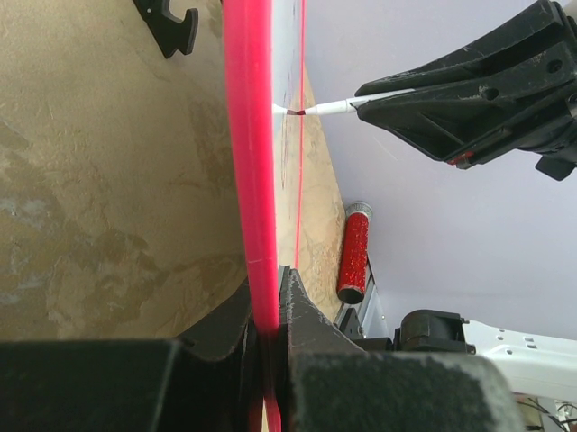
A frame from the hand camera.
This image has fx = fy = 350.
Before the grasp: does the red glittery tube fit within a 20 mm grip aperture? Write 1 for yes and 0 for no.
0
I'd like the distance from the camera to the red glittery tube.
It's roughly 514 mm from the lens.
